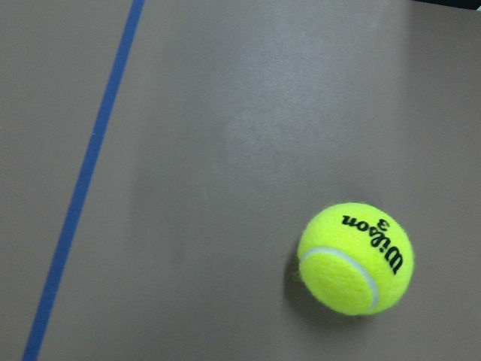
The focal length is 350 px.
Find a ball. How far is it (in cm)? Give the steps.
Location: (356, 256)
Edge pixels: (298, 259), (413, 259)
Apparent size = 413 - 298 = 115 px
Actual size ≈ 6.7 cm
Depth = focal length * actual size / apparent size = 350 * 6.7 / 115 = 20.4 cm
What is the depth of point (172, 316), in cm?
23.5
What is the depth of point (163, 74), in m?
0.28
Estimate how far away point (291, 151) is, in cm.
26.8
